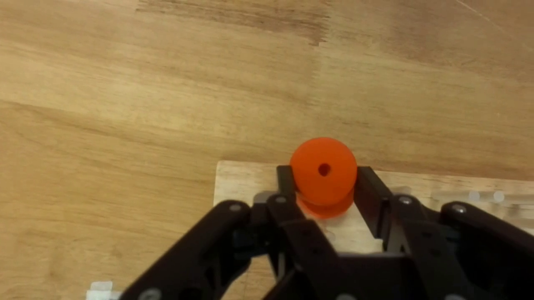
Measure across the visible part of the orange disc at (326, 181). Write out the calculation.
Actual size ≈ 4.5 cm
Endpoints: (317, 138), (334, 216)
Size in the image = √((334 − 317)² + (216 − 138)²) = 80 px
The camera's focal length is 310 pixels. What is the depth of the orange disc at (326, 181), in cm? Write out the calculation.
Depth = focal length × actual size ÷ size in the image = 310 × 4.5 ÷ 80 = 17.4 cm
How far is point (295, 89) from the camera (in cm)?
21.3
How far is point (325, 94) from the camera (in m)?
0.214
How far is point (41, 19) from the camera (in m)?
0.208
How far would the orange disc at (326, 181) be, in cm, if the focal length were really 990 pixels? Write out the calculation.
Depth = focal length × actual size ÷ size in the image = 990 × 4.5 ÷ 80 = 55.7 cm
